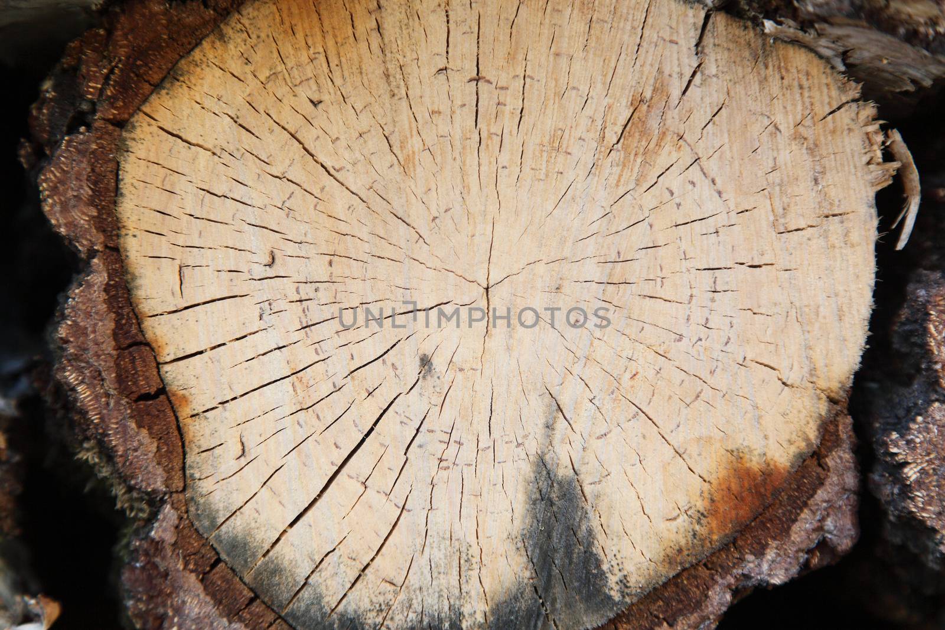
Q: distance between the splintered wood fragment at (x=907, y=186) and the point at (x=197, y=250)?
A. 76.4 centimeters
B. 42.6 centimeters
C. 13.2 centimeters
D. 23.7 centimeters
D
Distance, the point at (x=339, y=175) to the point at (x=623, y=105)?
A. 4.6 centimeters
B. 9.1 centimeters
B
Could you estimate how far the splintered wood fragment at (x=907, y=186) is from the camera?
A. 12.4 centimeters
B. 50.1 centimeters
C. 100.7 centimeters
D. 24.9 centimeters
D
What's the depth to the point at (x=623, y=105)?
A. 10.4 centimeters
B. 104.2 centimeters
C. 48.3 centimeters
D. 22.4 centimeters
D
